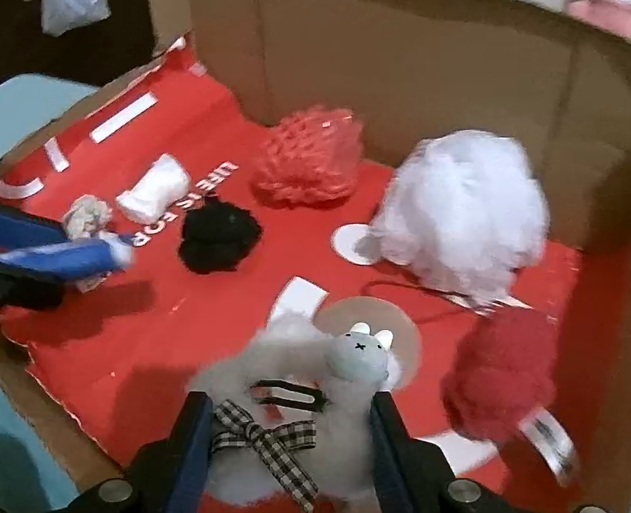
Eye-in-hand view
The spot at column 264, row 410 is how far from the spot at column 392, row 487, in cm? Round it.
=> 5
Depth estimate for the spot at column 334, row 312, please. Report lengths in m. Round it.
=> 0.22
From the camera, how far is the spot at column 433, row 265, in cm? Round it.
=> 22
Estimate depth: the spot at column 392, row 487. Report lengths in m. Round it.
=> 0.08
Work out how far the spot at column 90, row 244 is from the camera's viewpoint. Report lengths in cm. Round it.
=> 16
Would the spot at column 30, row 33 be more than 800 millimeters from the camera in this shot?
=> yes
